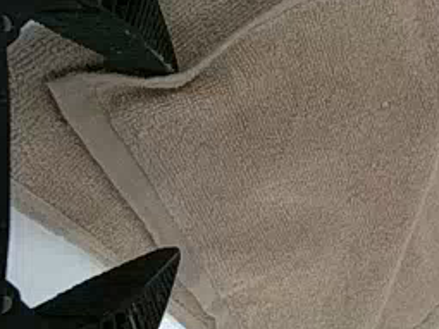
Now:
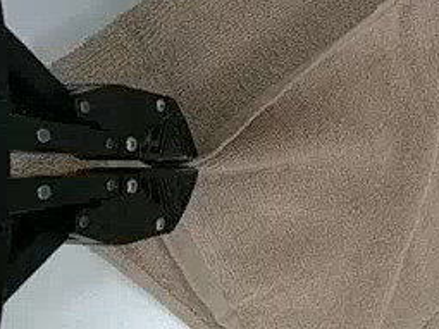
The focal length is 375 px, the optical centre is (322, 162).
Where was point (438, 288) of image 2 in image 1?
out of view
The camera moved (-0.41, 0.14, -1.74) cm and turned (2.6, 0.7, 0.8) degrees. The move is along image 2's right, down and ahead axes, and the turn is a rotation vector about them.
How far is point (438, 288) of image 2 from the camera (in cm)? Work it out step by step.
Same point in image 1: out of view, so can't triangulate
Depth by eye ≈ 34.0 cm
